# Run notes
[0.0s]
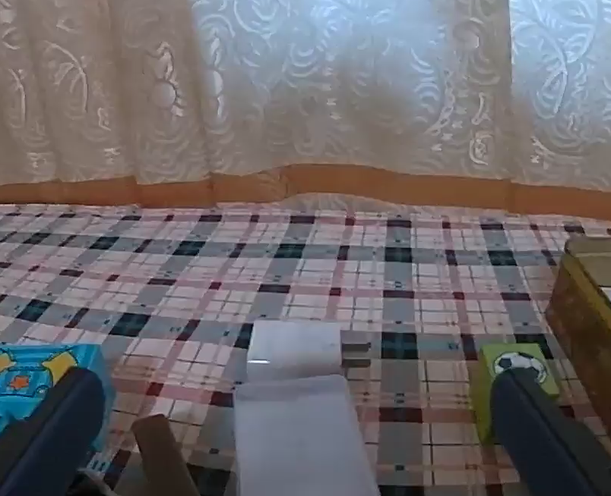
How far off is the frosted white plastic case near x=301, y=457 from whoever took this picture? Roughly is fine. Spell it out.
One hundred seventy-one millimetres

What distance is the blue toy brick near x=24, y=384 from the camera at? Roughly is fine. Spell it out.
One hundred sixty-two millimetres

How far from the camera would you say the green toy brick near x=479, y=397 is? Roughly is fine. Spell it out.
Two hundred eight millimetres

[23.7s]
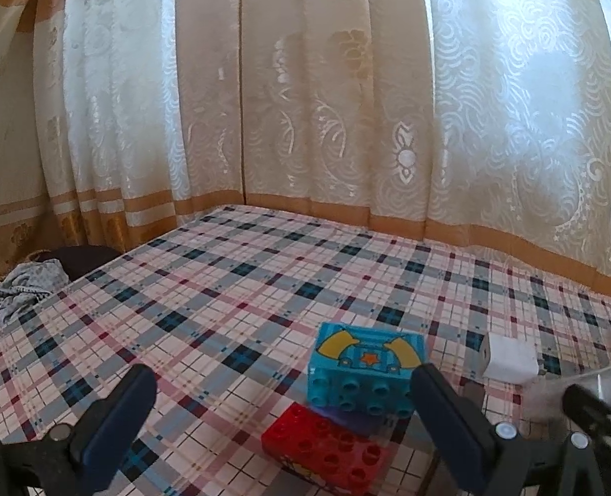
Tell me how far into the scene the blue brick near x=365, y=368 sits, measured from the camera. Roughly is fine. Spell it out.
One hundred forty-six millimetres

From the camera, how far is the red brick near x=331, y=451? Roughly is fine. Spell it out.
One hundred twenty-nine millimetres

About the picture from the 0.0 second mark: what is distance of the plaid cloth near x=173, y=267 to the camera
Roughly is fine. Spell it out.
Three hundred forty-nine millimetres

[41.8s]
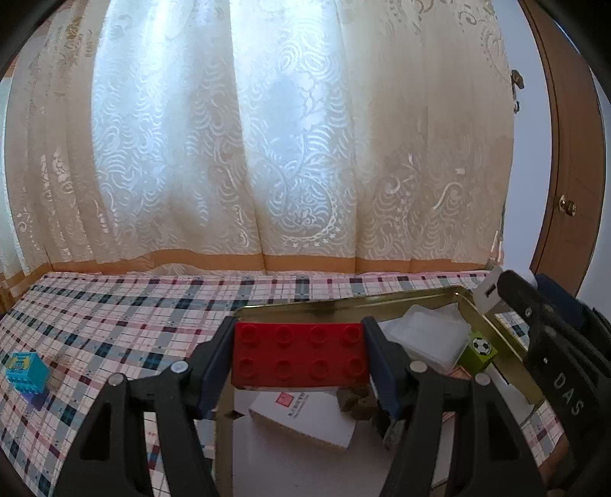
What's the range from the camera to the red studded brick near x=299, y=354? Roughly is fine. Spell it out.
Ninety-six millimetres

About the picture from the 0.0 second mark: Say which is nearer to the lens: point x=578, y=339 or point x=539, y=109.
Point x=578, y=339

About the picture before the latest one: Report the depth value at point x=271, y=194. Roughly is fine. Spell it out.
Five hundred fourteen millimetres

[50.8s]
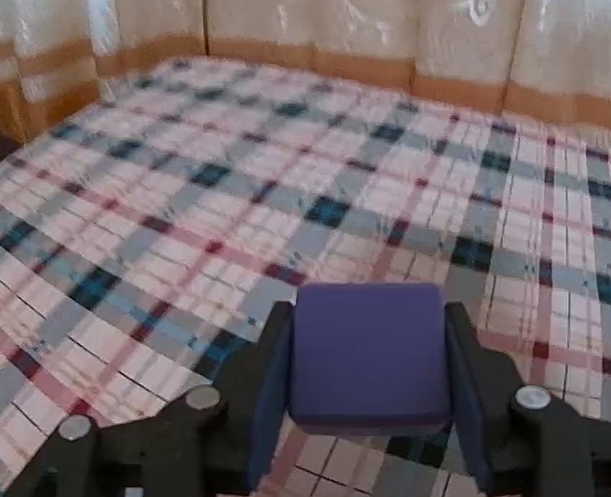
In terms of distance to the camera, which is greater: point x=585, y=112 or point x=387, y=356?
Point x=585, y=112

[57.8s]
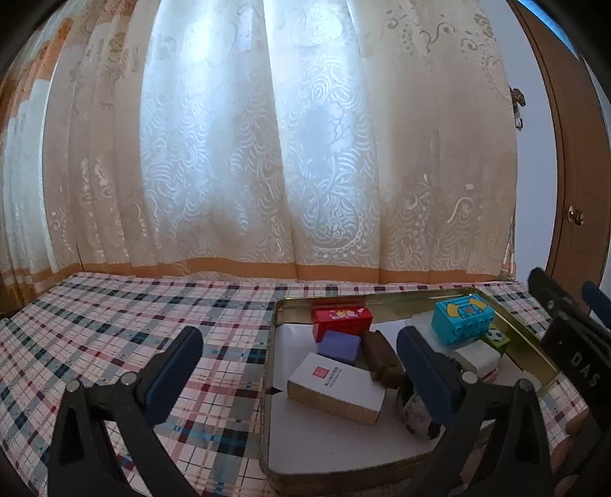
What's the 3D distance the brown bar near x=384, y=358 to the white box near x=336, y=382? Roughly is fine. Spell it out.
Forty-five millimetres

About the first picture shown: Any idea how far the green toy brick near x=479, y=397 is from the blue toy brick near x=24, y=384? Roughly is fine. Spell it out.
Two hundred seven millimetres

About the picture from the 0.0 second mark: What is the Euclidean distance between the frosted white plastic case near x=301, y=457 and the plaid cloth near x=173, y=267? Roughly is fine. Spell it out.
Two hundred sixteen millimetres

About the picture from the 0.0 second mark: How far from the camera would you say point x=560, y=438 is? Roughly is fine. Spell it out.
Seventy-three millimetres

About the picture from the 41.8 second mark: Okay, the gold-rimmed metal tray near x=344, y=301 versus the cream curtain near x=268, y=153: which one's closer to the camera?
The gold-rimmed metal tray

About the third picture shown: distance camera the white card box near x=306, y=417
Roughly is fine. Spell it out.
One hundred forty-one millimetres

